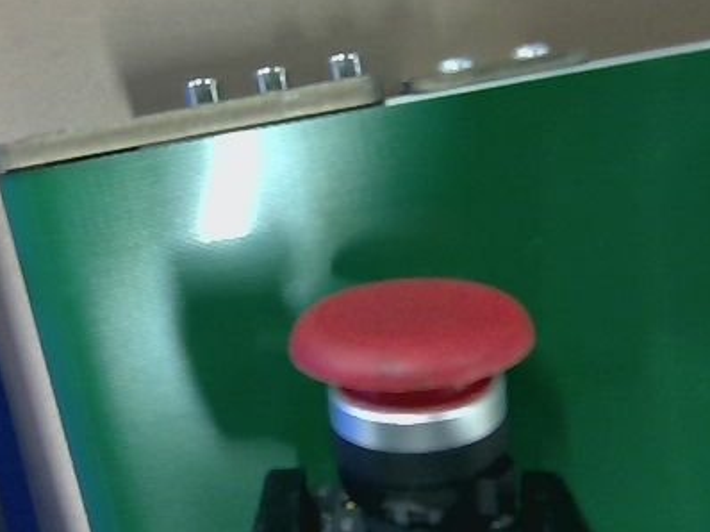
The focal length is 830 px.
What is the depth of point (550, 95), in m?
0.156
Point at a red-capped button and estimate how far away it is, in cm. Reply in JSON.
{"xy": [414, 334], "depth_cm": 14.1}
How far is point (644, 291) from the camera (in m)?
0.163
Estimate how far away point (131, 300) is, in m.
0.166
